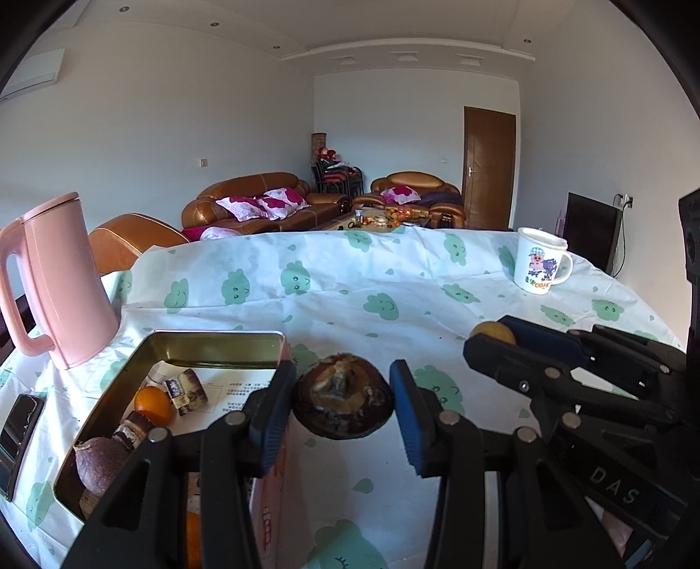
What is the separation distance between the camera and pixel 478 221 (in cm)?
392.6

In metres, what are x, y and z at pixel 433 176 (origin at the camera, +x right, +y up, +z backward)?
(1.372, 1.860, -3.589)

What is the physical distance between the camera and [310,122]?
3.946 meters

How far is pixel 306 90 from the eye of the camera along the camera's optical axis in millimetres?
3568

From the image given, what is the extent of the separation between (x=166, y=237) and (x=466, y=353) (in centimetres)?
130.1

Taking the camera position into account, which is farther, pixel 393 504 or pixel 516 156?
pixel 516 156

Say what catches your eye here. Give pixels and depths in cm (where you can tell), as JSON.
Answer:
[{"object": "cloud-print tablecloth", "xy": [350, 280], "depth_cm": 41.0}, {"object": "pink kettle", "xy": [61, 280]}]

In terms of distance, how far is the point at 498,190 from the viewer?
3594 millimetres

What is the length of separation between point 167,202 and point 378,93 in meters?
3.678

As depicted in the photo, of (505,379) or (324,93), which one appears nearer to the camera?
(505,379)

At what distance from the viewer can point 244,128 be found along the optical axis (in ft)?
8.929

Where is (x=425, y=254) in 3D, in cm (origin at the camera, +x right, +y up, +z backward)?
(14.0, 7.7, -43.4)

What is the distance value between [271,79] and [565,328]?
4311 mm

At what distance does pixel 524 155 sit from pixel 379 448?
462.6 centimetres

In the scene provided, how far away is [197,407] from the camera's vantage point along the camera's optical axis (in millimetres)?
186

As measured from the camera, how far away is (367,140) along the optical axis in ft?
12.895

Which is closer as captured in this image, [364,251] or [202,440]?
[202,440]

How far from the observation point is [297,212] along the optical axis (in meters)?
2.841
